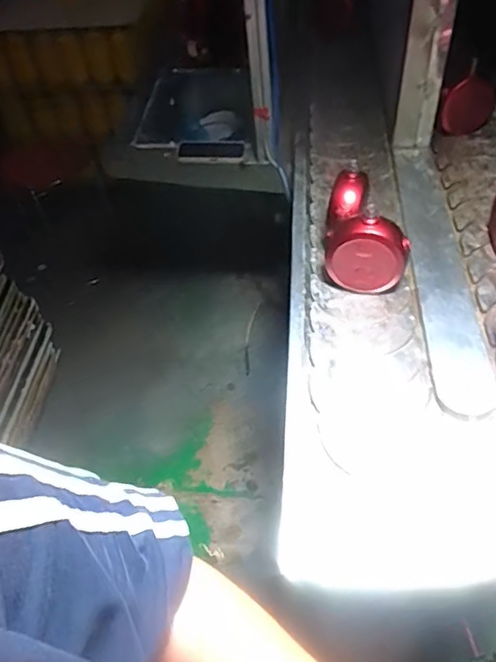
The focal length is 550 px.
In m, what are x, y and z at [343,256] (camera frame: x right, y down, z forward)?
(0.160, -0.123, 0.929)

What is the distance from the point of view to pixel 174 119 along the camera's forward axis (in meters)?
1.636

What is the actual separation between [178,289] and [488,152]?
1103 millimetres

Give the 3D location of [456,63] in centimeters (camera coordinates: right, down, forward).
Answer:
(43.4, -55.4, 118.8)

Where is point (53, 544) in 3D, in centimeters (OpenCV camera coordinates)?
(-7.0, 7.7, 19.7)

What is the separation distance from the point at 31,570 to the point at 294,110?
166.6 cm

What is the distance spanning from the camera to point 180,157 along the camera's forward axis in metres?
1.360

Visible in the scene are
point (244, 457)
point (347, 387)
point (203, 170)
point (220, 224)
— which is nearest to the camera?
point (347, 387)

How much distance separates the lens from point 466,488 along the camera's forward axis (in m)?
0.723

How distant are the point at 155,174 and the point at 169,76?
0.372 m

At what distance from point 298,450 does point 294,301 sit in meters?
0.294

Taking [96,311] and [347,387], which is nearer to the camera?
[347,387]

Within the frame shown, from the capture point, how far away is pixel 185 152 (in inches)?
54.16

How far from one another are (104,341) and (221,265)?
557 millimetres

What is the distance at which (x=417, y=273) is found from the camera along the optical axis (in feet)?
3.237

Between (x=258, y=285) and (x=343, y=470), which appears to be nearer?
(x=343, y=470)

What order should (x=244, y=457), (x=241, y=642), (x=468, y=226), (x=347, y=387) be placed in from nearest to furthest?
(x=241, y=642) < (x=347, y=387) < (x=468, y=226) < (x=244, y=457)

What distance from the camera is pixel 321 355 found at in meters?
0.888

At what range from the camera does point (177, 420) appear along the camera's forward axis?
1.609 m

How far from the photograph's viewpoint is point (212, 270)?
2091 millimetres

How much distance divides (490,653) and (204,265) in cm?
164.2

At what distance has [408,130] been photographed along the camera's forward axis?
4.136 ft

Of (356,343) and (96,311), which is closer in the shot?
(356,343)
